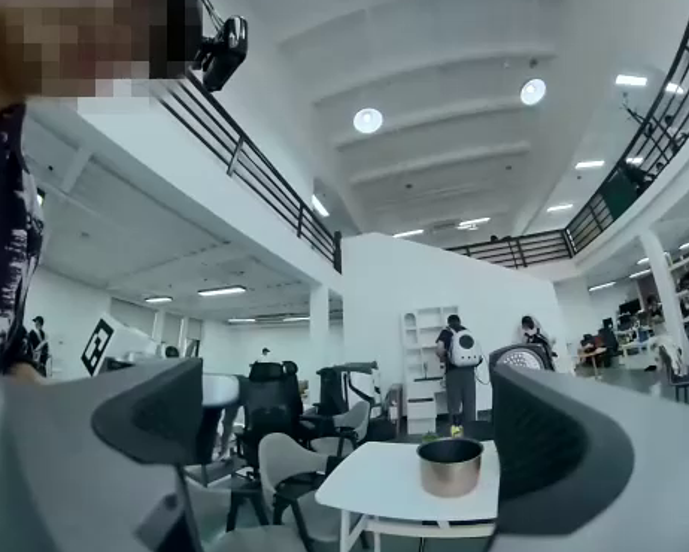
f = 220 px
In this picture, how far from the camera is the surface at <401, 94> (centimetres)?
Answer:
410.1
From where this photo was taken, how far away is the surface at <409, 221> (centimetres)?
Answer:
860.3
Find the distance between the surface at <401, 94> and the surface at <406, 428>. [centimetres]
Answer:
650.9
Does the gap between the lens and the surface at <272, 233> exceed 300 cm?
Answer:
no
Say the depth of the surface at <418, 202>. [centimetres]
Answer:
750.8
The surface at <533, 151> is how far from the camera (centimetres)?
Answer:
490.8
